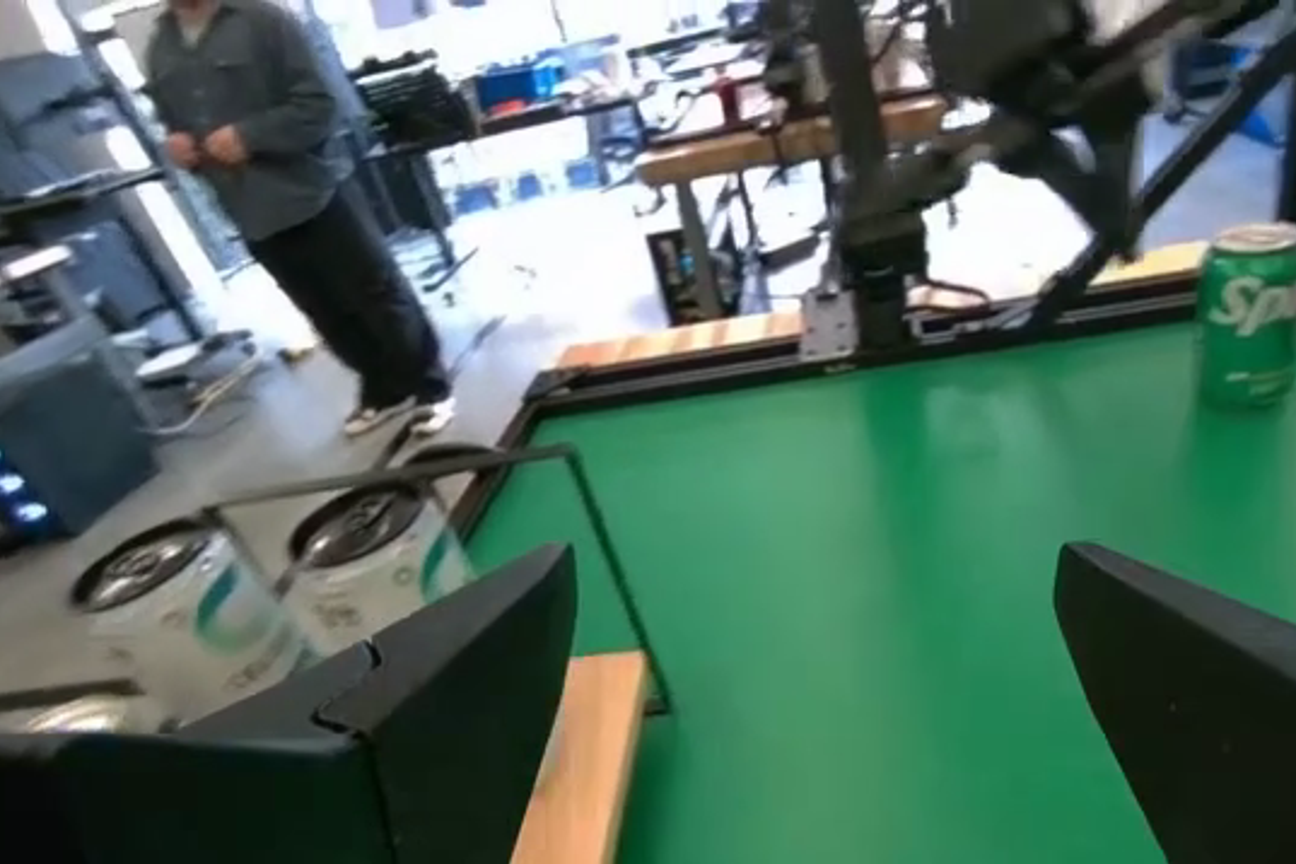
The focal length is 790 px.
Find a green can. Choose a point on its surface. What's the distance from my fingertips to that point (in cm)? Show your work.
Where the fingertips would meet: pixel (818, 579), depth ~ 11.0 cm
Green can: pixel (1251, 310), depth ~ 54.5 cm
Forward = object depth - fingertip depth = 54.5 - 11.0 = 43.5 cm
Right of the fingertips ~ 34.5 cm
Down from the fingertips ~ -11.2 cm
Distance = sqrt(forward**2 + right**2 + down**2) = sqrt(43.5**2 + 34.5**2 + (-11.2)**2) = 56.6 cm
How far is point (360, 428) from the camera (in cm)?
323.4
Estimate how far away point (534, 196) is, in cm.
505.2
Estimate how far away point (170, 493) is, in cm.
313.1
